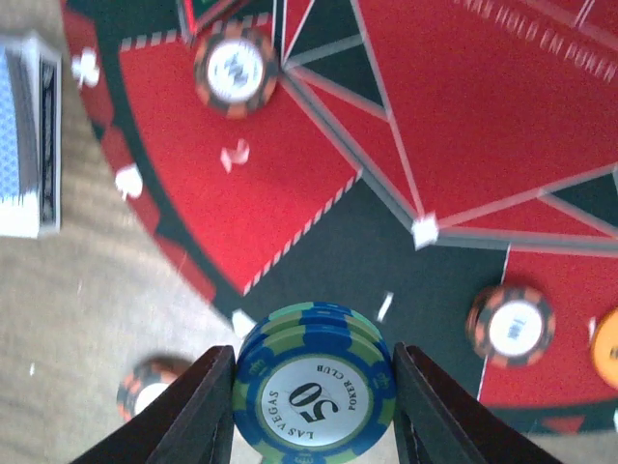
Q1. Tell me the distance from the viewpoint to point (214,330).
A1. around 205 mm

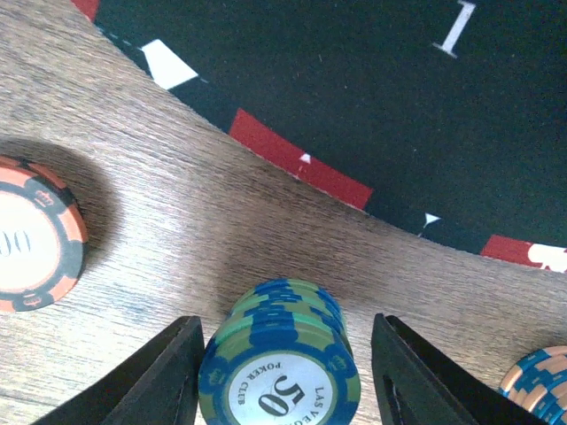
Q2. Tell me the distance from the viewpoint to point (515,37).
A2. around 91 mm

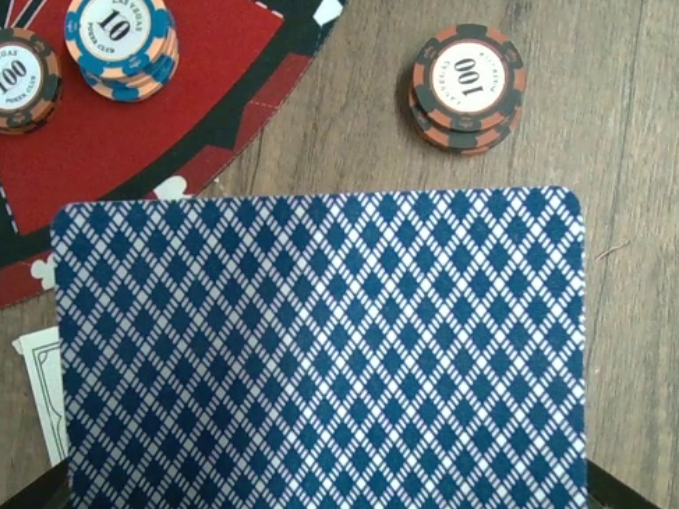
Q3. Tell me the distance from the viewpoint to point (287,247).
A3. around 62 mm

